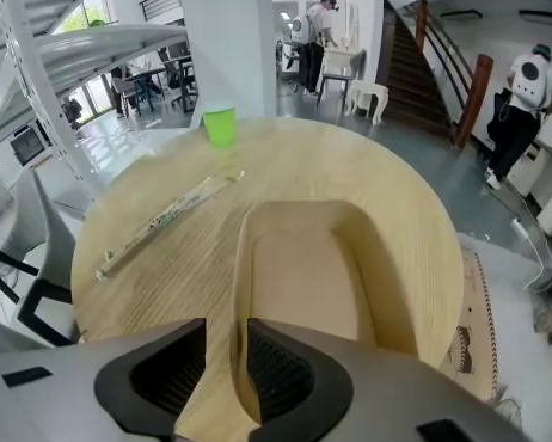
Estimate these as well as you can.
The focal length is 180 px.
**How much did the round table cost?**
The photo can't show what the table cost.

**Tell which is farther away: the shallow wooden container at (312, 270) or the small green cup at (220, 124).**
the small green cup

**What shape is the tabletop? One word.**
Round

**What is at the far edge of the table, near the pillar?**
A green cup

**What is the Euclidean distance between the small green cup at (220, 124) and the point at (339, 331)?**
36.0cm

